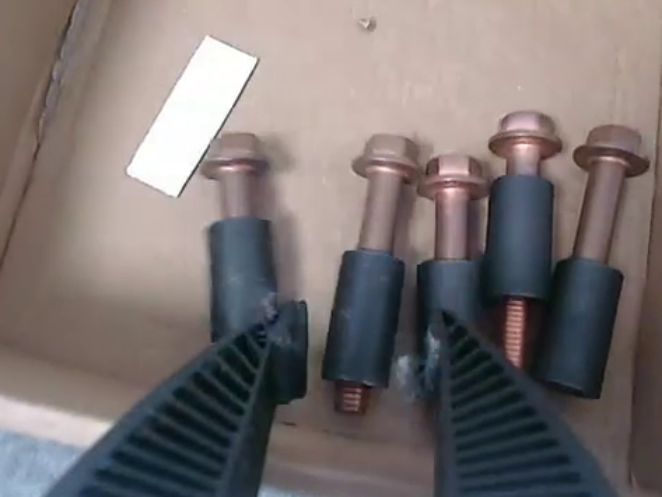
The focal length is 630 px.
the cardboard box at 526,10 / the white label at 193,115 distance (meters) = 0.11
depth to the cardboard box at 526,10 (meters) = 0.20
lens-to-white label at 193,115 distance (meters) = 0.19
